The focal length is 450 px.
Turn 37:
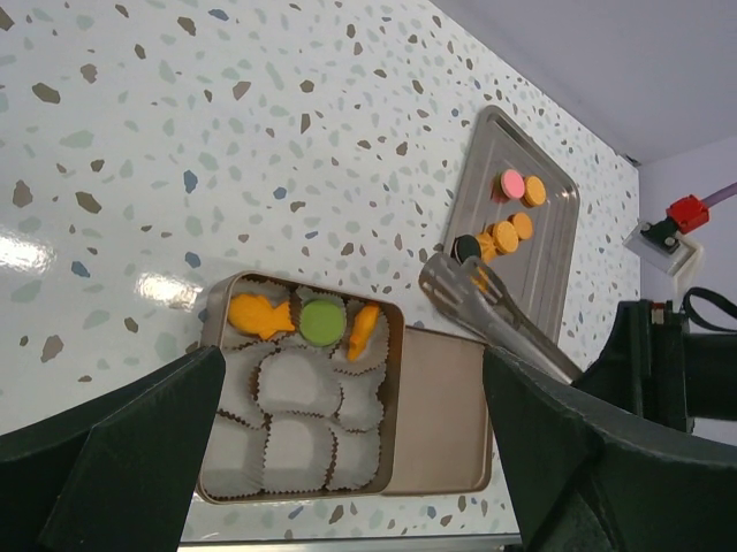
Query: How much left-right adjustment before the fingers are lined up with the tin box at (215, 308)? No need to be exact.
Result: left: 13 centimetres
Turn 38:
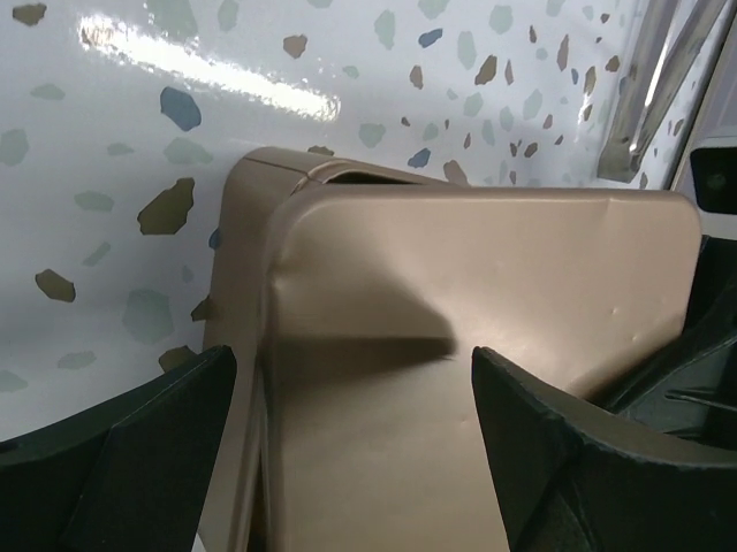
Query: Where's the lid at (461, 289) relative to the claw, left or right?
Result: right
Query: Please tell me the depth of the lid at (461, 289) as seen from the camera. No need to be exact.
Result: approx. 15 centimetres
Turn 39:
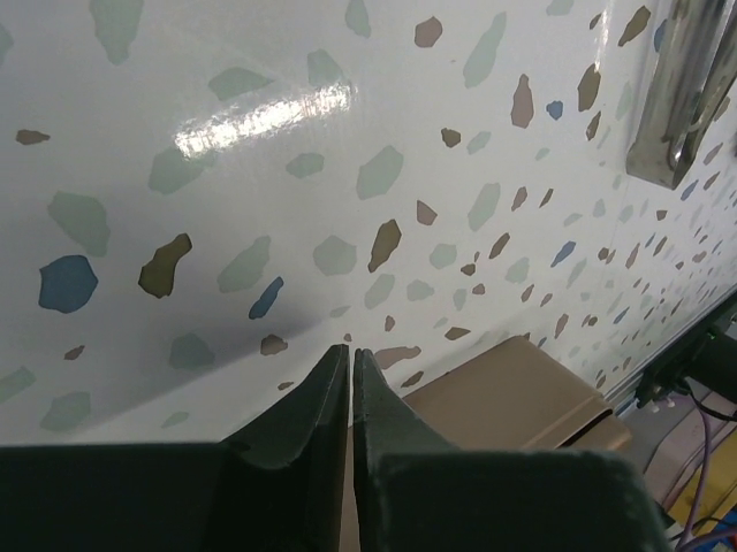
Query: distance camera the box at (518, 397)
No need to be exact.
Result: approx. 22 centimetres
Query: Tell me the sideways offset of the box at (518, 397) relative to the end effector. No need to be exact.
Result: right: 8 centimetres
